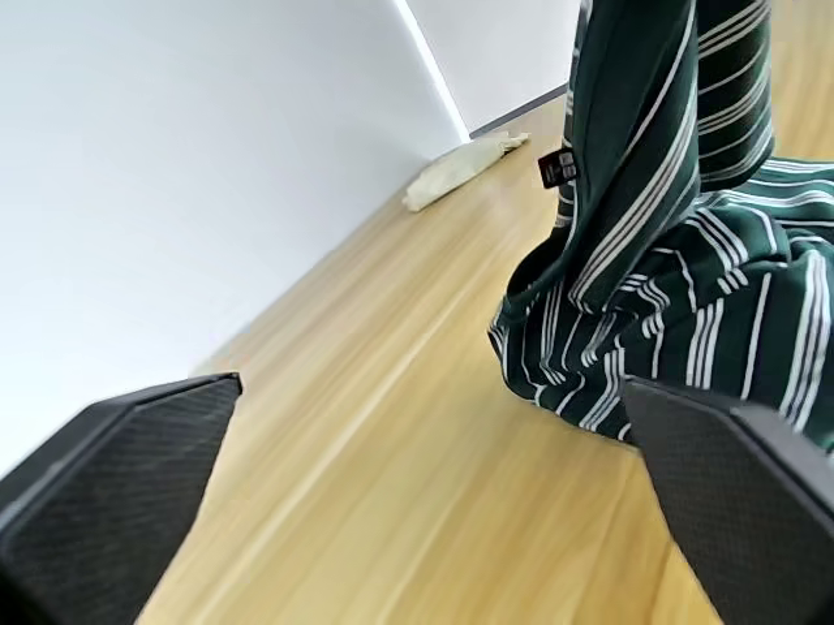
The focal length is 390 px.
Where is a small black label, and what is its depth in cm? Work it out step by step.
Pixel: (563, 163)
Endpoints: (541, 172), (575, 163)
Span in pixels = √((575 - 541)² + (172 - 163)²) = 35 px
True span ≈ 1.4 cm
Distance from the camera = focal length × true span / span in pixels = 390 × 1.4 / 35 = 15.6 cm
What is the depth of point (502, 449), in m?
0.227
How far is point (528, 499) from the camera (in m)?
0.197
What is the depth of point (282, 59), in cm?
67.5
